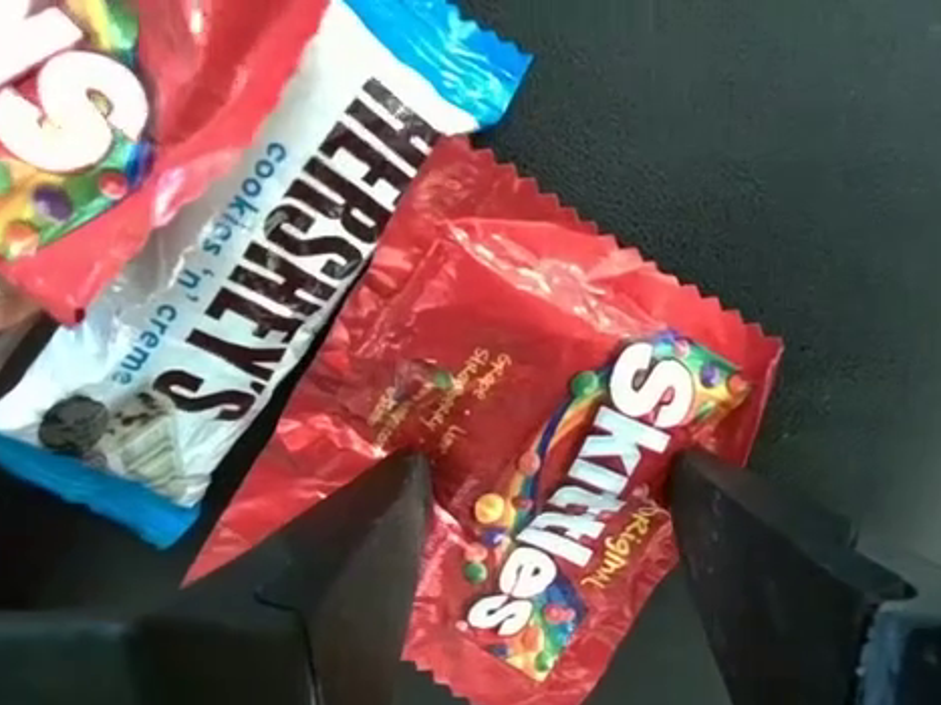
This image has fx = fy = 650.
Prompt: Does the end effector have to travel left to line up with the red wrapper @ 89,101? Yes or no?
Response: yes

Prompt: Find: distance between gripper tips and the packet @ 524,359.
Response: The gap is 2.4 cm.

